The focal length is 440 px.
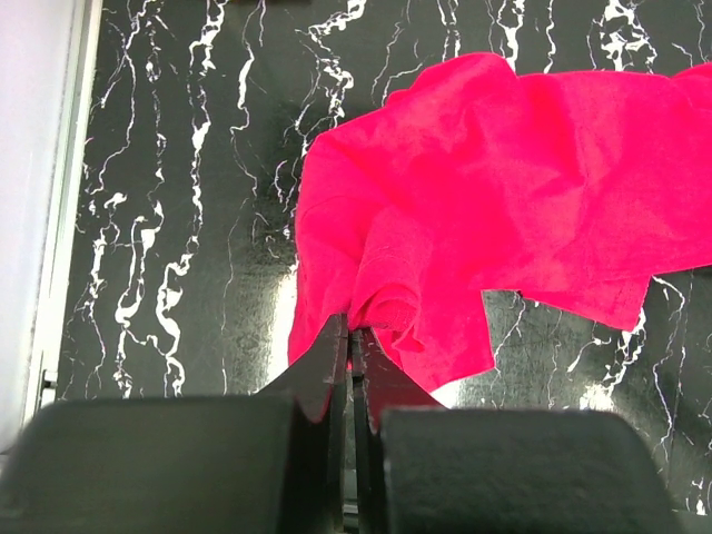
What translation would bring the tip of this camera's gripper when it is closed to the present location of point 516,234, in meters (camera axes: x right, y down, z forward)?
(0.123, -0.048, 0.182)

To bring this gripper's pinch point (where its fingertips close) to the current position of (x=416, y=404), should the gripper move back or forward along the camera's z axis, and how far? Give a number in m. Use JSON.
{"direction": "back", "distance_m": 0.068}

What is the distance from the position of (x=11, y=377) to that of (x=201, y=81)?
349 mm

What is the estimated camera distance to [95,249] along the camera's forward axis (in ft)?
1.355

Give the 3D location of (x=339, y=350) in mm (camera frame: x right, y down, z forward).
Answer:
(-4, 20, 108)

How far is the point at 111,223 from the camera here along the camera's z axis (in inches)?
16.26

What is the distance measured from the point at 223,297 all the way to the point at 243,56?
0.759 ft

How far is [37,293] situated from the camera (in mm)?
429

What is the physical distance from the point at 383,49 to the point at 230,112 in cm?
15.7

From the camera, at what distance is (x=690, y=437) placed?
398 millimetres

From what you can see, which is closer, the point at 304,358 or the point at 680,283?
the point at 304,358

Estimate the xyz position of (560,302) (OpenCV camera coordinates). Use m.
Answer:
(0.182, 0.028, 0.389)

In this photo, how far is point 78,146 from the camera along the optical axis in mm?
415

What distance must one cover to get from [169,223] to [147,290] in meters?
0.068

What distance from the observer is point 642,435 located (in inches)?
15.72

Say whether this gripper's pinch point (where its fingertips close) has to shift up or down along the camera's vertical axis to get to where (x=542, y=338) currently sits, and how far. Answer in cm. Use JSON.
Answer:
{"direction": "down", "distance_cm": 4.4}

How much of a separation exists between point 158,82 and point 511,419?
0.472 meters

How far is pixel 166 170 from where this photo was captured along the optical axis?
41.2cm

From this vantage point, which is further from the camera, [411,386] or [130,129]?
[130,129]

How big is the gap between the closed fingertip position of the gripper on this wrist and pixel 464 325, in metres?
0.263

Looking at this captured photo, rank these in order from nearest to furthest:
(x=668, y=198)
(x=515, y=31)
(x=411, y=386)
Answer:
(x=411, y=386) < (x=668, y=198) < (x=515, y=31)

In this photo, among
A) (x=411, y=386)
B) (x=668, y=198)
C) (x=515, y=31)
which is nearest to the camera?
(x=411, y=386)

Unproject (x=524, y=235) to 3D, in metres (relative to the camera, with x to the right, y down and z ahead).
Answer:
(0.128, -0.028, 0.331)

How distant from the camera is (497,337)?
40.3cm

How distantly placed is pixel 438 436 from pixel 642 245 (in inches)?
16.56

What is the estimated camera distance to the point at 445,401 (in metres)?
0.404
